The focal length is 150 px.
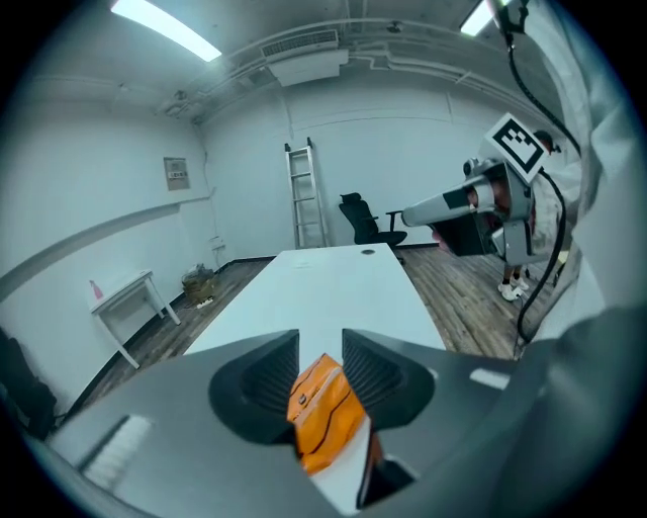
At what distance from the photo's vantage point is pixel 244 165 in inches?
74.92

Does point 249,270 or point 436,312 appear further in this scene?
point 249,270

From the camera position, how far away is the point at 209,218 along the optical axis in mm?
2153

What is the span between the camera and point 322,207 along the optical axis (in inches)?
80.77

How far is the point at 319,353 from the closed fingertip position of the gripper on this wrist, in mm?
196

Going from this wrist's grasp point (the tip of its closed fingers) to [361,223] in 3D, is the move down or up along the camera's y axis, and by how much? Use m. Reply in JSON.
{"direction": "up", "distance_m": 0.470}

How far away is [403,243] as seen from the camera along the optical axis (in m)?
2.094

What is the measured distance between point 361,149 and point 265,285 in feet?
6.757

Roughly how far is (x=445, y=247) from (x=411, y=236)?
2.276 meters

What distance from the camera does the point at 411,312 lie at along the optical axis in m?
0.298

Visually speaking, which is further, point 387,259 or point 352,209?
point 352,209

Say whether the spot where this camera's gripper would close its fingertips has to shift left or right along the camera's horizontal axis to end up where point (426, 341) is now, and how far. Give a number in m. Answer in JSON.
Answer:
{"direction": "right", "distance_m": 0.193}

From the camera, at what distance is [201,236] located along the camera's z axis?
2030mm

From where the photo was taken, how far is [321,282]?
480mm

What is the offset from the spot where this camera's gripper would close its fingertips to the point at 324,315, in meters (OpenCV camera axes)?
(0.007, 0.082, 0.239)

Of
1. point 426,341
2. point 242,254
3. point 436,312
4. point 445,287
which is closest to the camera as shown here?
point 426,341

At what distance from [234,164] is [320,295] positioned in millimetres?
2486

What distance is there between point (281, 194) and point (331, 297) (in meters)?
1.993

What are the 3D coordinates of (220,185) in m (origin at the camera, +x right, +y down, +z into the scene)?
(-1.549, -1.171, 2.048)

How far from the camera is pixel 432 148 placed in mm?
1493

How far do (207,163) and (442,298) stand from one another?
141.11 inches

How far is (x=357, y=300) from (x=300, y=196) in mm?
1955

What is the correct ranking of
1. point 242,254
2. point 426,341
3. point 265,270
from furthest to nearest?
1. point 242,254
2. point 265,270
3. point 426,341

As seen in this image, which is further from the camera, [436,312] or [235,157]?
[235,157]

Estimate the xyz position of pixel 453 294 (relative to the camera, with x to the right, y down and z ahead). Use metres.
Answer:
(1.249, 0.334, 1.103)

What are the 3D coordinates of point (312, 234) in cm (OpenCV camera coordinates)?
(-7.3, -36.2, 221.0)

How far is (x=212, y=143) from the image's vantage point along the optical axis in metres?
1.780
